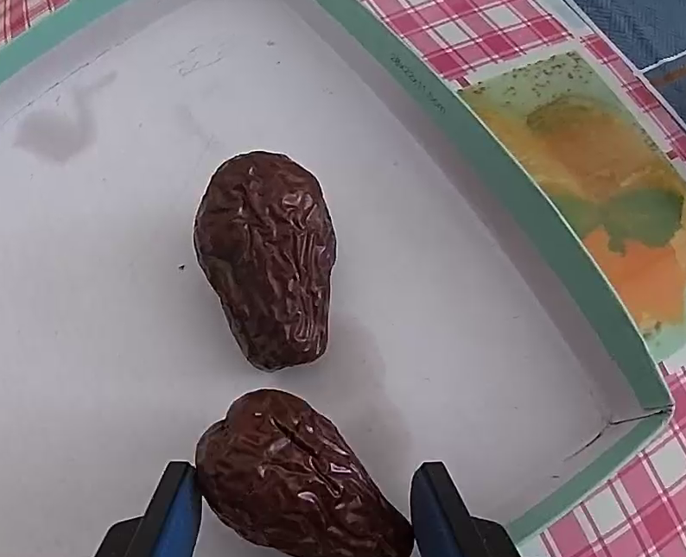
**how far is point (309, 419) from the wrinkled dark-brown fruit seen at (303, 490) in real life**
0.6 inches

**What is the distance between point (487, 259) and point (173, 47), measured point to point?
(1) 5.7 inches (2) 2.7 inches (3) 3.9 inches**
(1) 5.7 inches

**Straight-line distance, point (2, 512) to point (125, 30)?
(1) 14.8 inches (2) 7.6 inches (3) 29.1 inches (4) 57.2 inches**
(2) 7.6 inches

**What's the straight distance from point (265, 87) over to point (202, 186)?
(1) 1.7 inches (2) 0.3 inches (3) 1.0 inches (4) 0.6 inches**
(1) 1.7 inches

